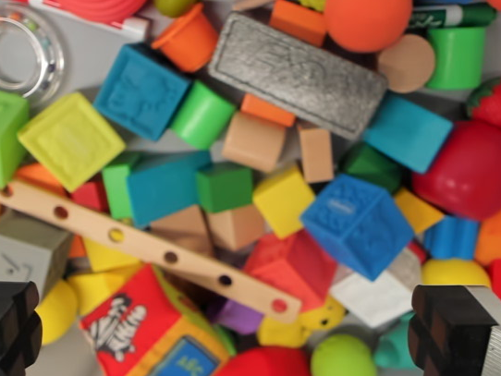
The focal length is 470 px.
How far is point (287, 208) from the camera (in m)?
0.395
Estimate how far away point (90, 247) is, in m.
0.431
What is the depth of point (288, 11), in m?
0.371
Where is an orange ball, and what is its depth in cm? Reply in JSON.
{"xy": [367, 7], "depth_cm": 31.8}
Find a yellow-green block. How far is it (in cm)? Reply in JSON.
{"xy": [70, 139], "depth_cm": 36.2}
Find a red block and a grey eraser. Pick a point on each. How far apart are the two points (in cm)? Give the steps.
Red block: at (299, 265), depth: about 39.0 cm
Grey eraser: at (309, 75), depth: about 34.9 cm
Offset across the image: about 15.0 cm
Depth offset = 39.0 - 34.9 = 4.1 cm
Straight-line distance = sqrt(offset across the image^2 + depth offset^2) = sqrt(15.0^2 + 4.1^2) = 15.6 cm
